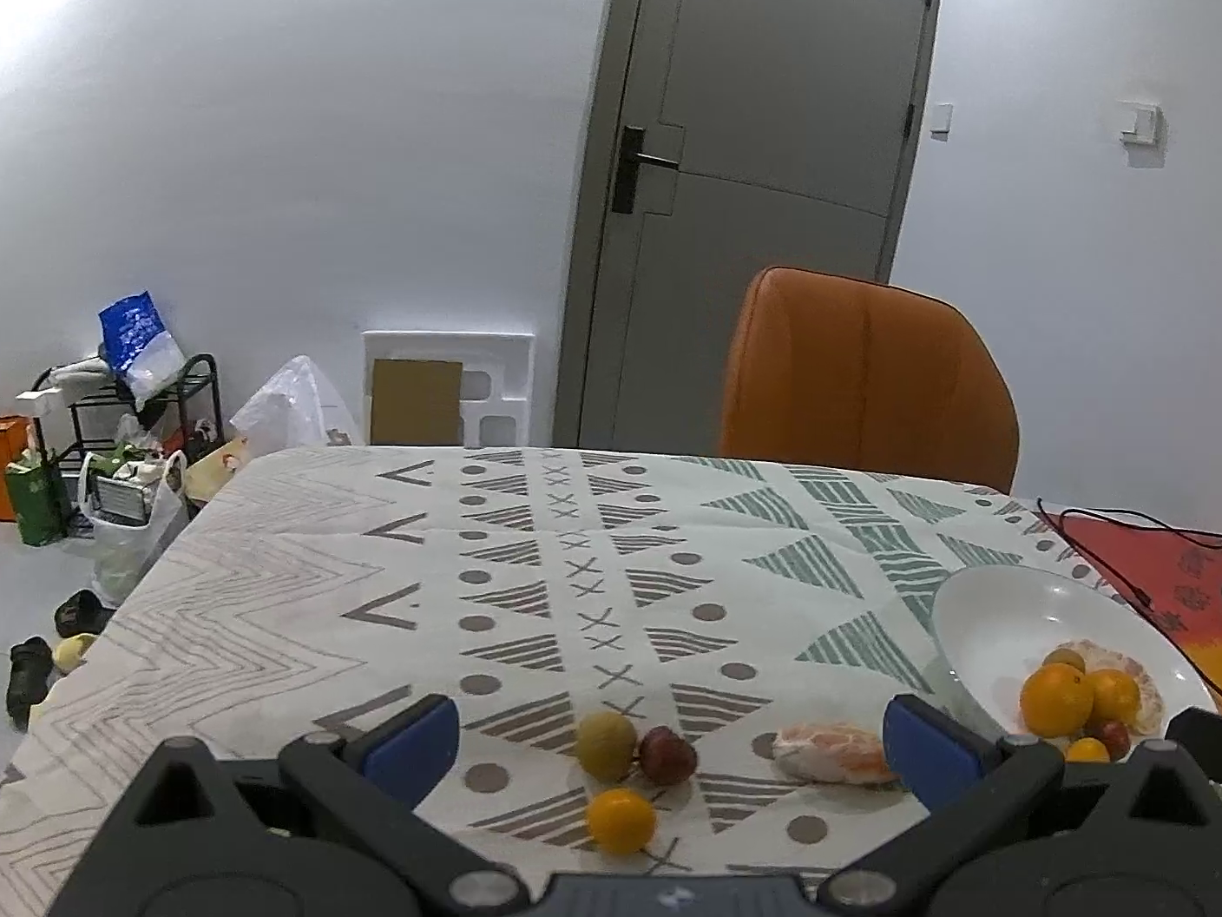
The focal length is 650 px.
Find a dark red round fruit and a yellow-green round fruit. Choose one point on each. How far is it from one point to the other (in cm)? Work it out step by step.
Dark red round fruit: pixel (664, 756), depth: about 24.5 cm
Yellow-green round fruit: pixel (606, 741), depth: about 24.5 cm
Gap in the image plane: about 2.4 cm
Depth gap = 24.5 - 24.5 = 0.0 cm
Distance = sqrt(gap in the image plane^2 + depth gap^2) = sqrt(2.4^2 + 0.0^2) = 2.4 cm
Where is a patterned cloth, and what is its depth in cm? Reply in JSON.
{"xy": [726, 603], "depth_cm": 36.1}
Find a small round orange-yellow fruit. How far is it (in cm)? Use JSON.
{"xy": [620, 819], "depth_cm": 21.5}
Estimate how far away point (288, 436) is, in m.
1.345
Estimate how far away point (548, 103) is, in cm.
128.9
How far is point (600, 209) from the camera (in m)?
1.458
